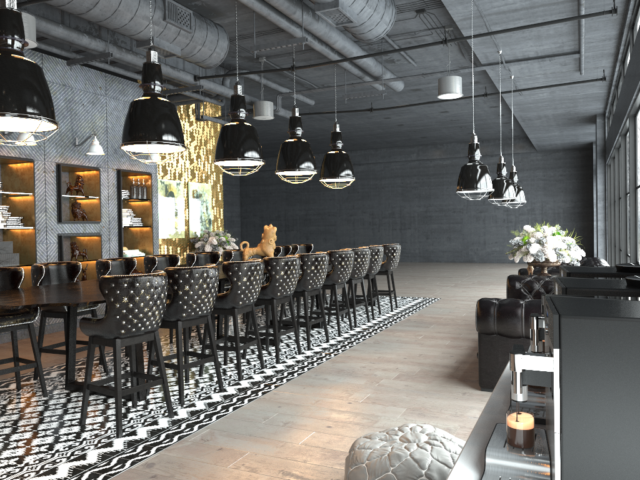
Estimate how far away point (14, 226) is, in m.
7.220
